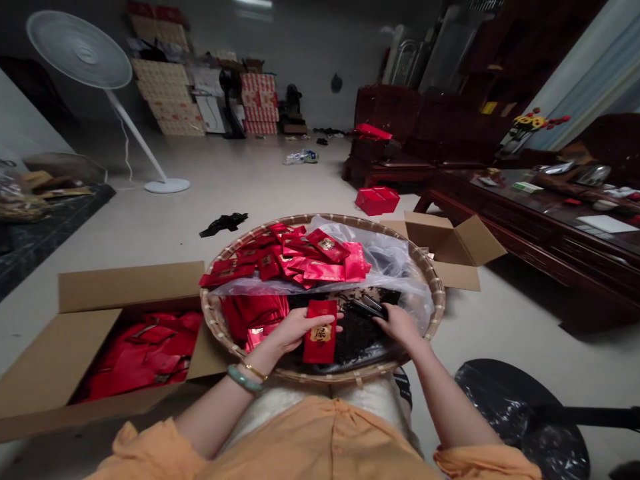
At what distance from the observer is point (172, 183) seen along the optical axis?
6.637 feet

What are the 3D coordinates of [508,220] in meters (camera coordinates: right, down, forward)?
(1.134, -0.155, 1.163)

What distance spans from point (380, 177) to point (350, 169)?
44.7 cm

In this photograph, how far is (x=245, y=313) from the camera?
502 mm

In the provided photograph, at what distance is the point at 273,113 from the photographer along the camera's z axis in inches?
154.92

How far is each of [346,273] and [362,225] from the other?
354mm

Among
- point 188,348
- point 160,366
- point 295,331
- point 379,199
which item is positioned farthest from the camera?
point 379,199

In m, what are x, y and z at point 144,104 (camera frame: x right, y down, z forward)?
(-2.456, -2.528, 3.097)

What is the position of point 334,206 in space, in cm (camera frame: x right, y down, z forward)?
(13.5, -39.4, 181.0)

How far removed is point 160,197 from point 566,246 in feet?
9.81

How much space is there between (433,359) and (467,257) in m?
0.82

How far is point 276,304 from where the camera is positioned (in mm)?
538

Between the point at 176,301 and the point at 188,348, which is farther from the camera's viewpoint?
the point at 176,301

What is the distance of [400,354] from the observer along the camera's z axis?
0.44 metres

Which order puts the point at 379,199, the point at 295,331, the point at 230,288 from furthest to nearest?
1. the point at 379,199
2. the point at 230,288
3. the point at 295,331

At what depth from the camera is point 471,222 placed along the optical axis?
3.407 feet

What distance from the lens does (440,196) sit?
4.570ft

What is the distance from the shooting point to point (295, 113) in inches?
178.16

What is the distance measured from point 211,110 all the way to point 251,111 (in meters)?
0.74

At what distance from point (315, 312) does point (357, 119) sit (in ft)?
7.79

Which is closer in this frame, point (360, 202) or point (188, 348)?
point (188, 348)

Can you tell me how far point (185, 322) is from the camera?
2.497 feet
